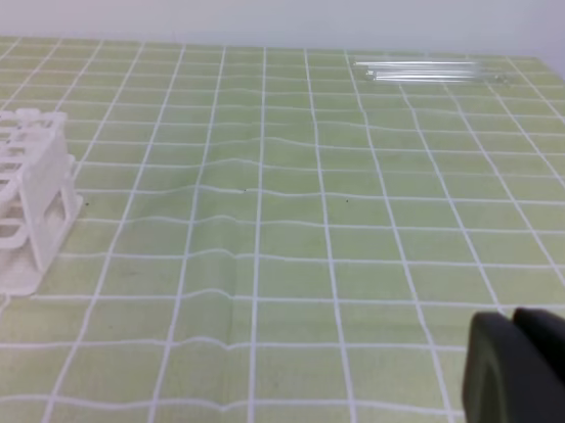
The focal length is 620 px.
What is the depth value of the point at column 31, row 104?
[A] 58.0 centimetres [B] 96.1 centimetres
[A]

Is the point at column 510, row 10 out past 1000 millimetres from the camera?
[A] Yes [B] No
[B]

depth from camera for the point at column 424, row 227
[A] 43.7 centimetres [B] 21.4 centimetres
[A]

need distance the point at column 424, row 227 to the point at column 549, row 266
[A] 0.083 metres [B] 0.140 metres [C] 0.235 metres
[A]

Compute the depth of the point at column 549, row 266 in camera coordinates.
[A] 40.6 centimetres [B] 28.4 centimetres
[A]

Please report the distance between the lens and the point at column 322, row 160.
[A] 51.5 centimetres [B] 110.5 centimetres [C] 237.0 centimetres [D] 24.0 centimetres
[A]

